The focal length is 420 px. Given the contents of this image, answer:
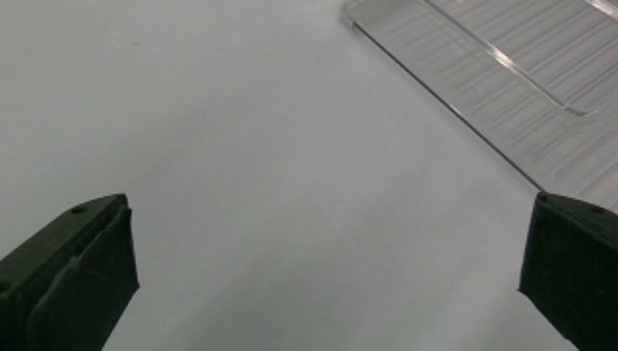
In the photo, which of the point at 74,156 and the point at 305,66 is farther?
the point at 305,66

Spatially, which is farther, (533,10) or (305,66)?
(533,10)

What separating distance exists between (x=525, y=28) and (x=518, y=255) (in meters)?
0.120

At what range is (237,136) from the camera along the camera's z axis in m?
0.176

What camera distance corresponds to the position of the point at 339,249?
0.156 meters

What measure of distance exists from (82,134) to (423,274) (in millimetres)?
147

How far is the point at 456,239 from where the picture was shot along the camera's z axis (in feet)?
0.531

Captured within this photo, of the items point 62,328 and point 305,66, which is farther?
point 305,66

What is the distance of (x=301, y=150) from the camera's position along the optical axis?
0.575ft

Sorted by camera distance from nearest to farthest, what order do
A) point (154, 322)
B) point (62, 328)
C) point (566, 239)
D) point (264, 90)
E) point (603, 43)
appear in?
point (62, 328) → point (566, 239) → point (154, 322) → point (264, 90) → point (603, 43)

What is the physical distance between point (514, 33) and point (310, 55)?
10.1cm

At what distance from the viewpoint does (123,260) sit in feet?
0.259

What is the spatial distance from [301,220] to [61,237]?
103 millimetres

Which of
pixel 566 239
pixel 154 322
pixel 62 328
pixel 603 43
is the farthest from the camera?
pixel 603 43

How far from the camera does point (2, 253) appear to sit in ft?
0.474

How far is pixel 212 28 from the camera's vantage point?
0.673 feet

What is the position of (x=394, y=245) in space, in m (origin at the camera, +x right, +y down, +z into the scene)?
(0.032, 0.026, 0.159)

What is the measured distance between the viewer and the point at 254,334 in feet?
0.457

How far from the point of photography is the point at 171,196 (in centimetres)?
16.1

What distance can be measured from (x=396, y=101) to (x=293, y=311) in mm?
102

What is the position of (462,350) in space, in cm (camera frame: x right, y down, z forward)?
(5.1, 5.9, 14.3)

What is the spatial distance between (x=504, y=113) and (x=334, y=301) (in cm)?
11.2

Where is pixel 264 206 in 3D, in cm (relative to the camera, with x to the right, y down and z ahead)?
(-1.7, 1.2, 16.2)
